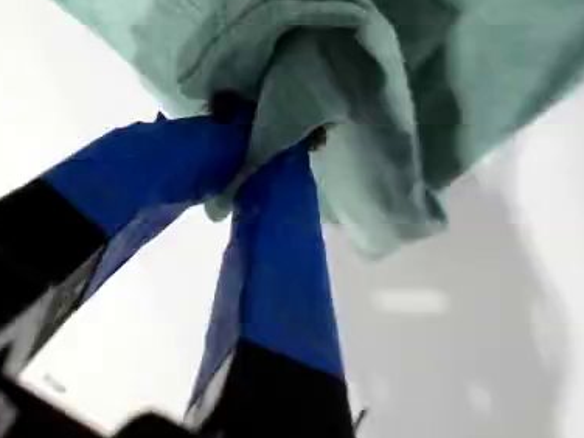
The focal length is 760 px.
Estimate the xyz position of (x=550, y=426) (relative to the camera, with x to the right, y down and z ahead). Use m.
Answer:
(0.085, 0.068, 0.263)

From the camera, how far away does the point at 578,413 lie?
257 mm

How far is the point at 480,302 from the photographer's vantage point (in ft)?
0.82

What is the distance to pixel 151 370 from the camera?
312 mm

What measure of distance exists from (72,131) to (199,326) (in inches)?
3.49

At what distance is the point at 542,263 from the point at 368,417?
90 mm

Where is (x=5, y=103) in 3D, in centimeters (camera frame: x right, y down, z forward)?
(-10.7, -4.3, 27.8)

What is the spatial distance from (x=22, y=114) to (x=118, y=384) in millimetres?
120

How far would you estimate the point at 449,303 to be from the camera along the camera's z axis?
25.5cm

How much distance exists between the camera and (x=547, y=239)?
23.5 centimetres

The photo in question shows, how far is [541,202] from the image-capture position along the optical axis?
230mm

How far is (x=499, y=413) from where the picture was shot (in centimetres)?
26.7

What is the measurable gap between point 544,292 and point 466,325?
0.090ft

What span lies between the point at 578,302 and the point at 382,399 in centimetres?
7.9

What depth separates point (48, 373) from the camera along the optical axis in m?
0.33

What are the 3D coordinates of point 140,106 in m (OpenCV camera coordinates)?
(-0.053, -0.039, 0.260)

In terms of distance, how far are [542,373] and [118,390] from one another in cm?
17.0

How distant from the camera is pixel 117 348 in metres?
0.31
